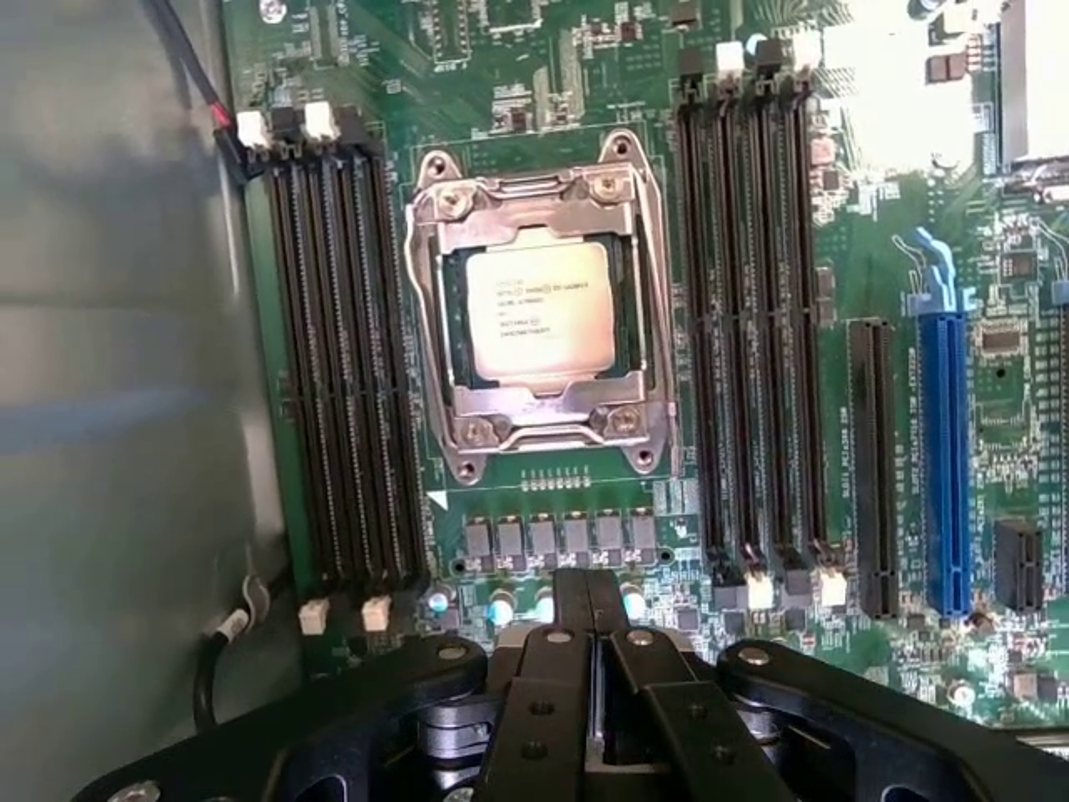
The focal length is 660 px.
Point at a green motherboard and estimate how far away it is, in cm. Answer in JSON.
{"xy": [568, 76], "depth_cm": 19.4}
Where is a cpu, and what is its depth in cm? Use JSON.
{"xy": [538, 306], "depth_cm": 19.5}
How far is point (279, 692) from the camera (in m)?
0.21
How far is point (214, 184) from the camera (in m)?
0.20
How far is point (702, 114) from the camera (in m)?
0.19
